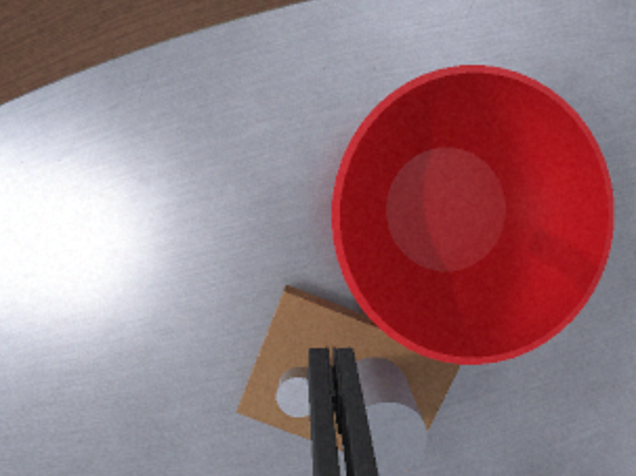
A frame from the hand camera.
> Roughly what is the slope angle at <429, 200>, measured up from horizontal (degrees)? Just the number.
0
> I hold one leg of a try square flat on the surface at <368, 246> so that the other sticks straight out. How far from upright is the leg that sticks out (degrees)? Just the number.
61
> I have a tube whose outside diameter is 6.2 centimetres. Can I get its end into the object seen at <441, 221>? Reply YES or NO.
YES
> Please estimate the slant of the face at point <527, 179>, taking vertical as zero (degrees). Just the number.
33
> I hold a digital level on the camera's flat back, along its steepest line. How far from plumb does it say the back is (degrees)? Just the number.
84
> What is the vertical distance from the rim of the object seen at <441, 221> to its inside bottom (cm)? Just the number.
7.3
